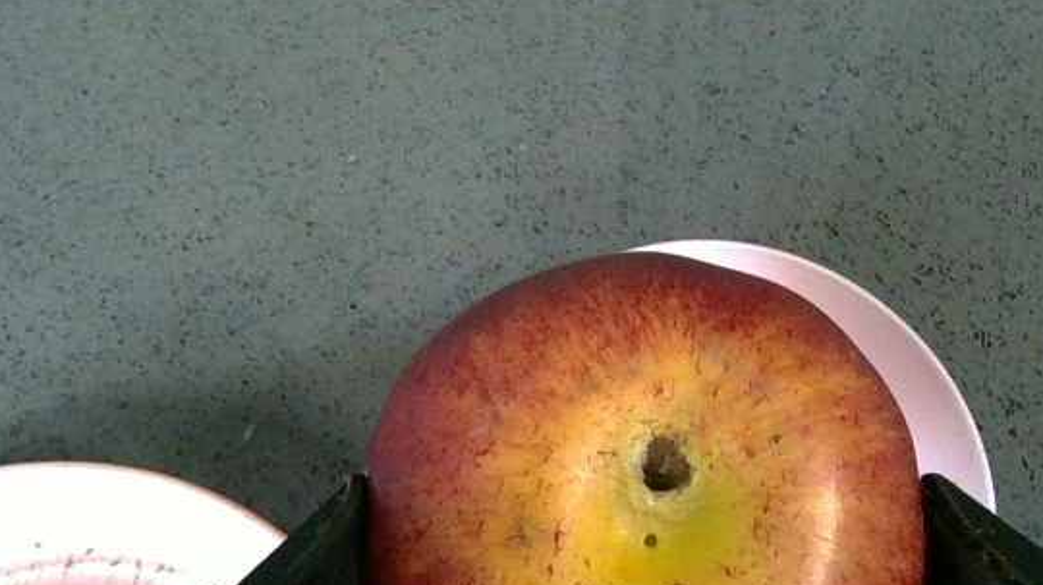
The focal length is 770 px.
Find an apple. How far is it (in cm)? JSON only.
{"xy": [646, 539], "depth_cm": 8.0}
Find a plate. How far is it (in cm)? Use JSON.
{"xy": [937, 414], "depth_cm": 18.2}
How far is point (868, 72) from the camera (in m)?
0.284
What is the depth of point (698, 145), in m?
0.272
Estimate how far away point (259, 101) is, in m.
0.293
